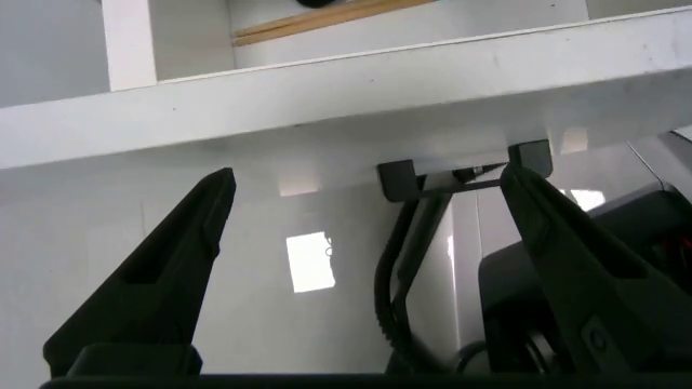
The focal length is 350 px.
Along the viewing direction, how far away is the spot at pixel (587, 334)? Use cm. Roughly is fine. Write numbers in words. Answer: Eight centimetres.
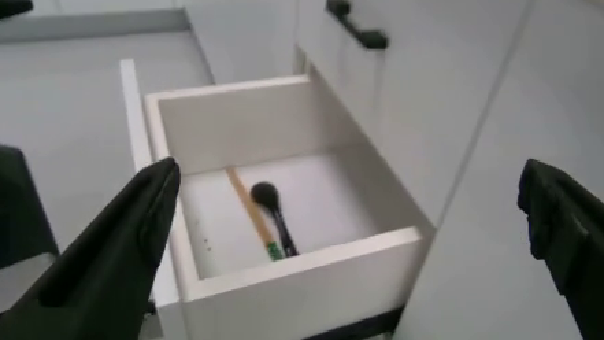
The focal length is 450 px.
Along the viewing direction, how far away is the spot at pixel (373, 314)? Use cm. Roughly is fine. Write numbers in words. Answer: Forty-nine centimetres.
